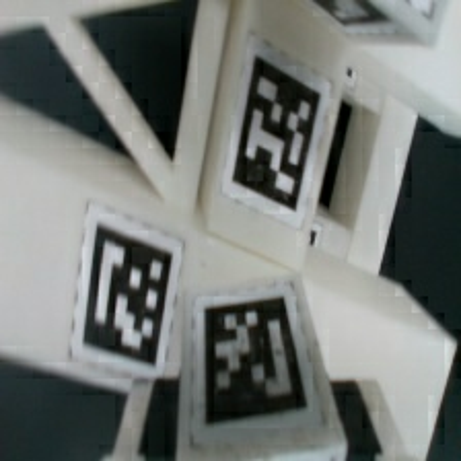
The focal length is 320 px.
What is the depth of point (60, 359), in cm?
8.5
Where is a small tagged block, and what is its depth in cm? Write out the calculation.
Pixel: (128, 278)
Edge pixels: (79, 285), (172, 300)
Size in pixels = √((172 - 79)² + (300 - 285)²) = 94 px
Physical size ≈ 2.4 cm
Depth = focal length · physical size / size in pixels = 320 · 2.4 / 94 = 8.2 cm
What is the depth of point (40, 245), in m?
0.079
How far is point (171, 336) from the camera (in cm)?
9.0
